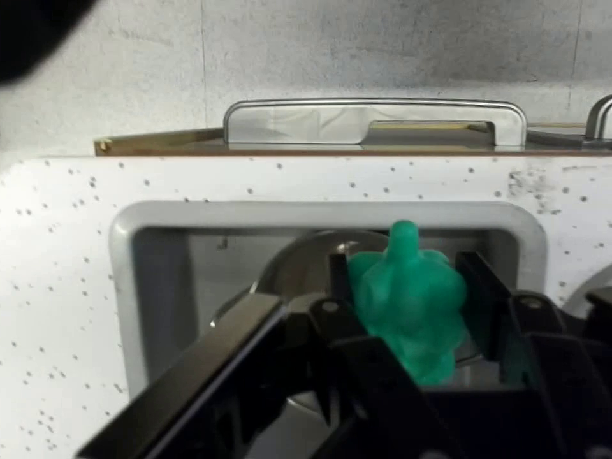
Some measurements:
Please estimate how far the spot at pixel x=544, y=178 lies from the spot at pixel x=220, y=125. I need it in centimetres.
Approximately 65.3 cm.
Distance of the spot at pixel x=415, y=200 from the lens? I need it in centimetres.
I'd estimate 24.8 cm.
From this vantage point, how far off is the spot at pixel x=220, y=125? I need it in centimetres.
About 81.1 cm from the camera.
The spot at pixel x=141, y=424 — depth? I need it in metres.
About 0.086 m from the camera.
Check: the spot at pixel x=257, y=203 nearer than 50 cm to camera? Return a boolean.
True
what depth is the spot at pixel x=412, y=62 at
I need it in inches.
Its depth is about 29.5 in.
